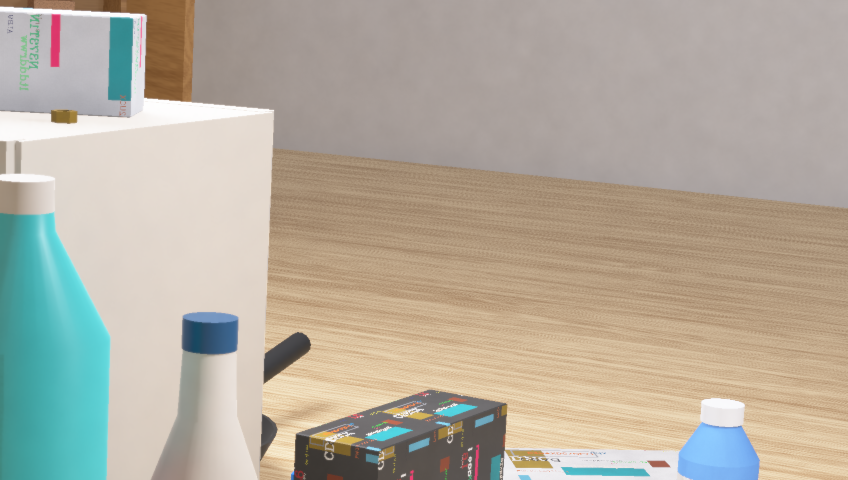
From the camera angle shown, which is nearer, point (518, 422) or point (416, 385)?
point (518, 422)

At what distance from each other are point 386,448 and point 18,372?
420 mm

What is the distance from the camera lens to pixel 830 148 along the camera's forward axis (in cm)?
357.7

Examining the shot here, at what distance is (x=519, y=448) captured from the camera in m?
1.715

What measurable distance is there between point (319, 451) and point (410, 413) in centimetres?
10.3

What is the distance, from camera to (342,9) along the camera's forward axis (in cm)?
399.1

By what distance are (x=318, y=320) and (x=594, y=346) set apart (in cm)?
32.2

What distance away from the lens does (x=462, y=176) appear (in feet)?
12.341

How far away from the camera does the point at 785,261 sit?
113.68 inches

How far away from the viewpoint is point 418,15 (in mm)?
3916

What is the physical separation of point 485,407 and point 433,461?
8.6cm

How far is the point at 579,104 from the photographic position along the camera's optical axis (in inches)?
149.02

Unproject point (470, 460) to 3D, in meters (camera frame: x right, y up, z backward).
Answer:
(0.034, -0.159, -1.401)

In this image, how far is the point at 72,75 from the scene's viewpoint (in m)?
1.146

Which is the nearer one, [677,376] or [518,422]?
[518,422]

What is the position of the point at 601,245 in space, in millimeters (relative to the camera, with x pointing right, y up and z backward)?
(270, -8, -2953)

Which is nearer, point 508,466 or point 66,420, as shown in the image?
point 66,420

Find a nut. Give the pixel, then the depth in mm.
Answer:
[64, 116], 1095 mm
